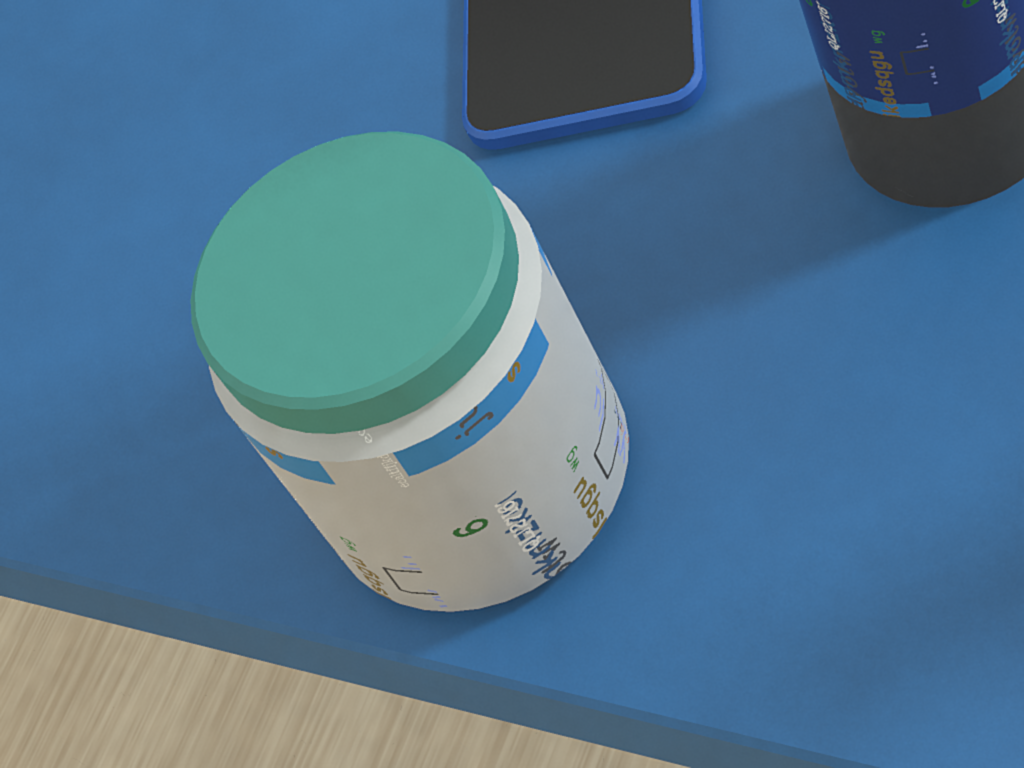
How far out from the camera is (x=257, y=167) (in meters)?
0.722

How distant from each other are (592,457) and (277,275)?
9.5cm

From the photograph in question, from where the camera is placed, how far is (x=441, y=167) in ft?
1.829

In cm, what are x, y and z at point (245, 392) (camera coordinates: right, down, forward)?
(-6.2, 0.2, 54.1)

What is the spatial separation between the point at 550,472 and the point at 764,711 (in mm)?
78

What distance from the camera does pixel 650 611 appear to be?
1.958ft

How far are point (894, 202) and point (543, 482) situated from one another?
138 millimetres

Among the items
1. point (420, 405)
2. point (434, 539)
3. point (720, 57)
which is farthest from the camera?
point (720, 57)

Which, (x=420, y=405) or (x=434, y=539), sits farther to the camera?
(x=434, y=539)

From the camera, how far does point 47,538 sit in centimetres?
67.0

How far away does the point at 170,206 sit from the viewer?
28.53 inches

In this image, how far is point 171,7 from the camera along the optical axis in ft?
2.536

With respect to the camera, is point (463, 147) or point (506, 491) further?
point (463, 147)

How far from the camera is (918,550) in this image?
1.912 feet

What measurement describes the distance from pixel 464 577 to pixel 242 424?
7.3 cm

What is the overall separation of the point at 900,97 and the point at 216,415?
0.216m

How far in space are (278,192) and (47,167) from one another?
0.205 meters

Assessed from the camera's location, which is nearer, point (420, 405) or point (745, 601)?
point (420, 405)

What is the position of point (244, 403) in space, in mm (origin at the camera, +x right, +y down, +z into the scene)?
(-63, 5, 550)

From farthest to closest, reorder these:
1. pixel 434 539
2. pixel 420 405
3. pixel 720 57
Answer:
pixel 720 57 → pixel 434 539 → pixel 420 405

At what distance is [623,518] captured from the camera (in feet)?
2.015

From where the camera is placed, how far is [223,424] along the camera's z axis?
672 mm

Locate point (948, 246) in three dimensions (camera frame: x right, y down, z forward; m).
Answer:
(0.117, -0.037, 0.628)
